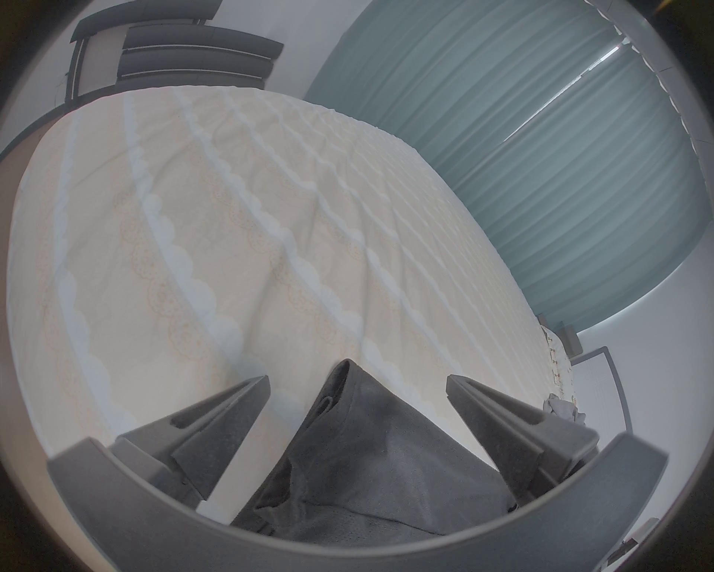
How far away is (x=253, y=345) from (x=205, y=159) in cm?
17.8

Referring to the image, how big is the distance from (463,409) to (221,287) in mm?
146

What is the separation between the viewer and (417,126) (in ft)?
3.753

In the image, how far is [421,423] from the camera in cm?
13.1

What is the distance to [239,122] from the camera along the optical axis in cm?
18.1

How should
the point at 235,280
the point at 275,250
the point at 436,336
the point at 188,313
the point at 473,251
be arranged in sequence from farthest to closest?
the point at 473,251, the point at 436,336, the point at 275,250, the point at 235,280, the point at 188,313

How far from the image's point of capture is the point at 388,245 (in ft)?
0.785

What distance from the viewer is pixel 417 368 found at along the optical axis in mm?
171

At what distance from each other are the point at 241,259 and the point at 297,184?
11.7 centimetres

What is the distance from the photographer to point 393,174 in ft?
1.356

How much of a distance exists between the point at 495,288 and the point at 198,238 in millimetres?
667

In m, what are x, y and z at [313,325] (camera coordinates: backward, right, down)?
(-0.132, -0.029, 0.028)

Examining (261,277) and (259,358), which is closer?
(259,358)

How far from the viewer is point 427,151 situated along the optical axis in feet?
3.938

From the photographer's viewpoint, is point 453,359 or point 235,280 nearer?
point 235,280

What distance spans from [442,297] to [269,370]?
239mm

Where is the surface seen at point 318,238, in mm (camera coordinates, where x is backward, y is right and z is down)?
(-172, -33, -43)

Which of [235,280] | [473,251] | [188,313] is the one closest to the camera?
[188,313]

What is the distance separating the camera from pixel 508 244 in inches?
46.89

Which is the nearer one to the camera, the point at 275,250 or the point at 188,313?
the point at 188,313

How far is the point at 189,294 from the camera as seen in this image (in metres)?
0.091

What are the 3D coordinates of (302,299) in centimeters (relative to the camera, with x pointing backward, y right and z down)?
(-13.7, -3.8, 1.0)

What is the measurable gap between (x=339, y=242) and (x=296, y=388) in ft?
0.437
